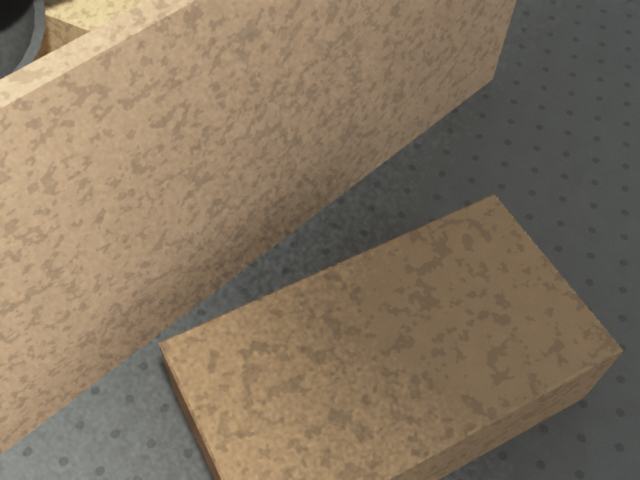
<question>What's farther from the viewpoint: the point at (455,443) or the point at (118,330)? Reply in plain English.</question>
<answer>The point at (118,330), I'd say.</answer>
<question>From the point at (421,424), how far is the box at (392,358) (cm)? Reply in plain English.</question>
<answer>2.0 centimeters or so.</answer>
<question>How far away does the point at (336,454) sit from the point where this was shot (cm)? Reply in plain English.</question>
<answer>Its depth is about 19.5 centimeters.</answer>
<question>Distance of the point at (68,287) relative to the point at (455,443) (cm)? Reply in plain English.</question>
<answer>My estimate is 11.1 centimeters.</answer>
